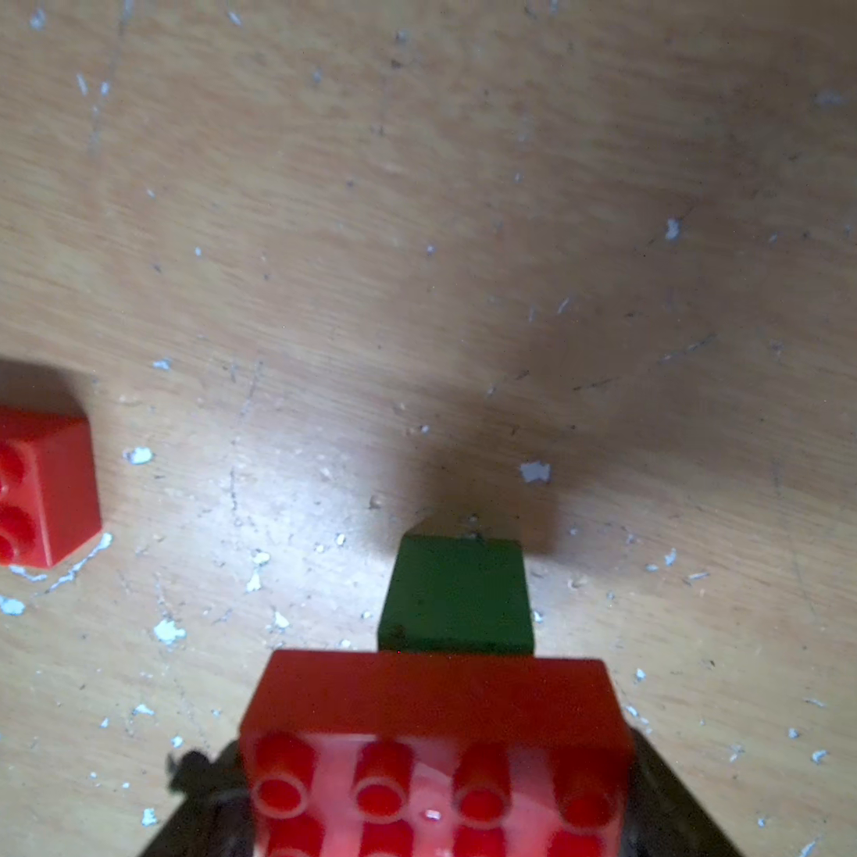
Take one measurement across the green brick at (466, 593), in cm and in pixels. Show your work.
Physical span ~ 3.0 cm
Opposite edges: (387, 591), (528, 595)
Span in the image = sqrt((528 - 387)**2 + (595 - 591)**2) = 141 px
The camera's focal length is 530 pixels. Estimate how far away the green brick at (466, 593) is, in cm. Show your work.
Depth = focal length * physical span / span in the image = 530 * 3.0 / 141 = 11.3 cm
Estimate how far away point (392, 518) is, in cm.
13.6
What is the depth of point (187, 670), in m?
0.16
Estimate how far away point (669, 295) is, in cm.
11.3
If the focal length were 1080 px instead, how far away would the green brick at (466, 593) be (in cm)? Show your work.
Depth = focal length * physical span / span in the image = 1080 * 3.0 / 141 = 23.0 cm
